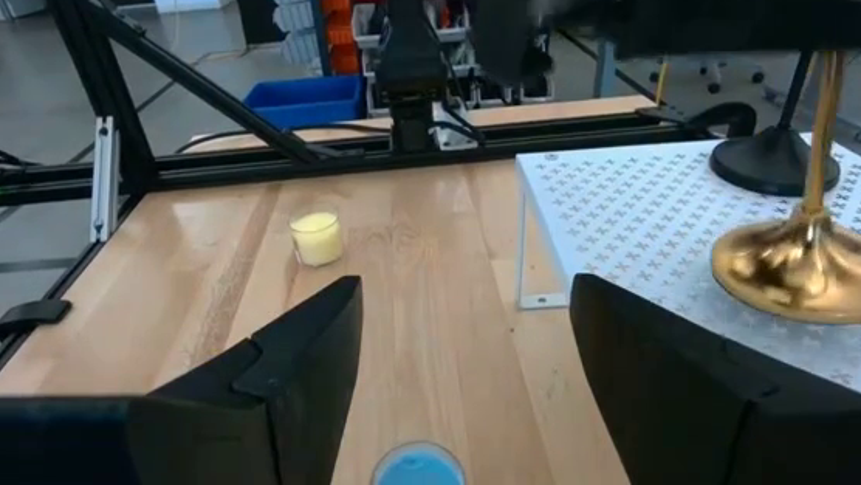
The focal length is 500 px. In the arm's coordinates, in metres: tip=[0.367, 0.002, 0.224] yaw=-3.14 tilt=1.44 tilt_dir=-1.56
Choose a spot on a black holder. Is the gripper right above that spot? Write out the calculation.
Black holder: at (761, 161)
Spot straight below the gripper: below the image
Offset right in the image ≈ 0.190 m
Offset up in the image ≈ 0.191 m
Image right, in the arm's axes = (cos(yaw), sin(yaw)) = (cos(-3.14), sin(-3.14)) = (-1.000, -0.002)
Image up, in the arm's axes = (-sin(yaw), cos(yaw)) = (0.002, -1.000)
Move = offset right × image right + offset up × image up = 0.190 × (-1.000, -0.002) + 0.191 × (0.002, -1.000) = (-0.190, -0.191) m
Target = tip + move = (0.367, 0.002) + (-0.190, -0.191) = (0.177, -0.189) m
Distance to move = √((-0.190)² + (-0.191)²) = 0.269 m
Lined up (within 0.02 m)? 0.269 ≥ 0.02, so no
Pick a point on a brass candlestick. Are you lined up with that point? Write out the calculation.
Brass candlestick: at (815, 273)
Spot straight below the gripper: below the image
Offset right in the image ≈ 0.141 m
Offset up in the image ≈ 0.074 m
Image right, in the arm's axes = (cos(yaw), sin(yaw)) = (cos(-3.14), sin(-3.14)) = (-1.000, -0.002)
Image up, in the arm's axes = (-sin(yaw), cos(yaw)) = (0.002, -1.000)
Move = offset right × image right + offset up × image up = 0.141 × (-1.000, -0.002) + 0.074 × (0.002, -1.000) = (-0.141, -0.074) m
Target = tip + move = (0.367, 0.002) + (-0.141, -0.074) = (0.226, -0.072) m
Distance to move = √((-0.141)² + (-0.074)²) = 0.159 m
Lined up (within 0.02 m)? 0.159 ≥ 0.02, so no
